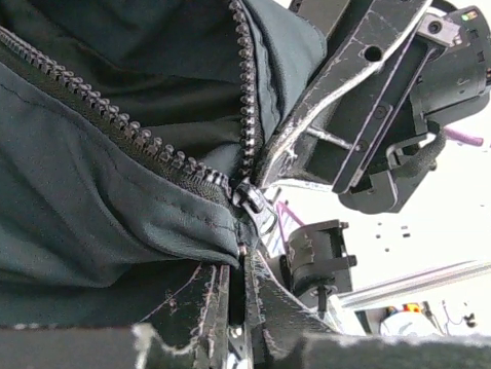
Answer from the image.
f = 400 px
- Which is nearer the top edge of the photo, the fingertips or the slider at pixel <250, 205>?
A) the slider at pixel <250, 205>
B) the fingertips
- A
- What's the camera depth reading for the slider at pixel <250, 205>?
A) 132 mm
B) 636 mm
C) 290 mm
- A
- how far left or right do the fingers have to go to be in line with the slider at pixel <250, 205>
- right 4 mm
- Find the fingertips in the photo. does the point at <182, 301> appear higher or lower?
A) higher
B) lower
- B
